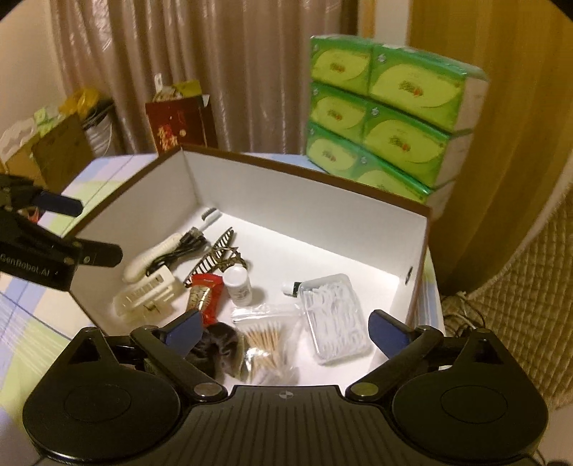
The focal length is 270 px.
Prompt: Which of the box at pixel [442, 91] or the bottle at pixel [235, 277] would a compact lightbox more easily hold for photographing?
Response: the bottle

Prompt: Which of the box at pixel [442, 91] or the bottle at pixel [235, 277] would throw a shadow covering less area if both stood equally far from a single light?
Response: the bottle

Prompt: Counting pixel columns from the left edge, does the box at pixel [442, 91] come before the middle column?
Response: no

